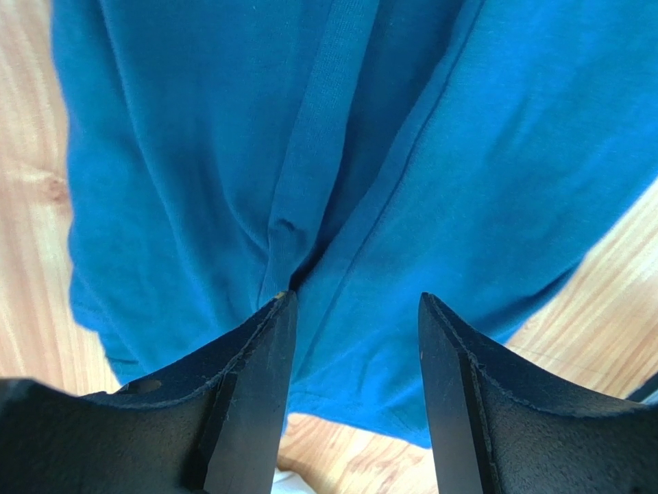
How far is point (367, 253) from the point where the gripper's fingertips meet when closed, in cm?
2.6

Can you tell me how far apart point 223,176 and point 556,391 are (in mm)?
125

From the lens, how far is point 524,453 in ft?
0.18

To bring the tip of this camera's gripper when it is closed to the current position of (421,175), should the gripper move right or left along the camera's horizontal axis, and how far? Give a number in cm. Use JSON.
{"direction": "right", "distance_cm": 2.1}

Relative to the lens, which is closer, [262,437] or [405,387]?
[262,437]

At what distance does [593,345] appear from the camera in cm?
20.7

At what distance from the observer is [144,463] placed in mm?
53

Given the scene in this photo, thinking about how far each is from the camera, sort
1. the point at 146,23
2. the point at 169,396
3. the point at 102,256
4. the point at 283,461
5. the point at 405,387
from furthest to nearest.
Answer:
the point at 283,461 > the point at 405,387 > the point at 102,256 > the point at 146,23 > the point at 169,396

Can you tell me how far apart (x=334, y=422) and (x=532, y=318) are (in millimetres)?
136

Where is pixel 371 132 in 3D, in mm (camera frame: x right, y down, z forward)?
(14, -38, 146)

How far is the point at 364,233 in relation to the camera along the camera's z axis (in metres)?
0.16

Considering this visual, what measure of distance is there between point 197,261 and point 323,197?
58mm

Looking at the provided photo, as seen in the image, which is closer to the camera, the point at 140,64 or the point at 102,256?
the point at 140,64

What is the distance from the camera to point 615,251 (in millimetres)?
172

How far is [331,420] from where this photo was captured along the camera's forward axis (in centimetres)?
25.4

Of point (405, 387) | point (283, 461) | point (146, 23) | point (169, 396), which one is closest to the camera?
point (169, 396)

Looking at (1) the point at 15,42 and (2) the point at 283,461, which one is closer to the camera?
(1) the point at 15,42

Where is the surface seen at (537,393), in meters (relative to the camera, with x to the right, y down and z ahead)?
(0.034, 0.024, 0.069)

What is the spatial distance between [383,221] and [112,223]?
0.343 ft

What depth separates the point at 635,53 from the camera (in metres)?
0.12

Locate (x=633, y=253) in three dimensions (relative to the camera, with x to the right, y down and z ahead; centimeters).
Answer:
(12.4, 0.3, 17.1)

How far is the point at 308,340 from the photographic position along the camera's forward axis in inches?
7.82

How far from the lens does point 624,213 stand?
15.4 centimetres

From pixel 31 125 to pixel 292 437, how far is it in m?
0.22

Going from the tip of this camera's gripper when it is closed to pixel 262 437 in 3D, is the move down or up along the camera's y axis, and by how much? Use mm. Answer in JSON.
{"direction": "down", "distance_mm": 22}

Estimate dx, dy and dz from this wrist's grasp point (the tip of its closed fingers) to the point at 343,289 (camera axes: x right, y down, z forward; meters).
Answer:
(-0.004, -0.004, 0.030)

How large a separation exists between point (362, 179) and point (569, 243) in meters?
0.08
